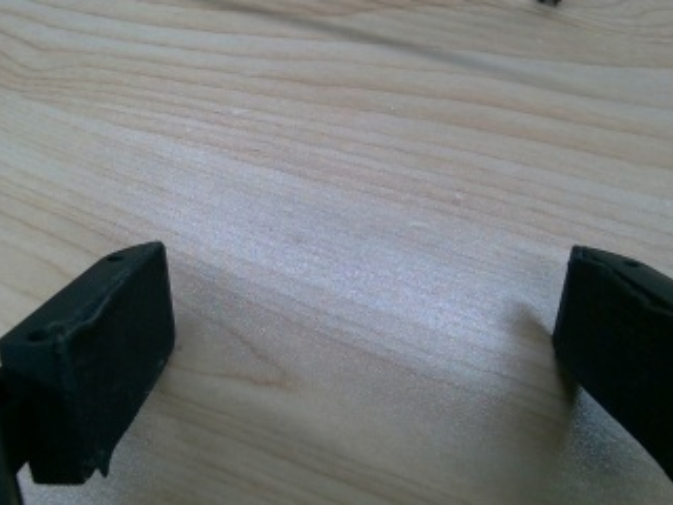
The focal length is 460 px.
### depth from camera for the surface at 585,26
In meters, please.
0.148 m

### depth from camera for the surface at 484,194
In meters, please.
0.118 m

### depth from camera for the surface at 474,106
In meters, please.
0.132 m

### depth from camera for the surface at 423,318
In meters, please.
0.103 m

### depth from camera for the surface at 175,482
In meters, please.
0.087 m

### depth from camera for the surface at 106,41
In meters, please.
0.140 m

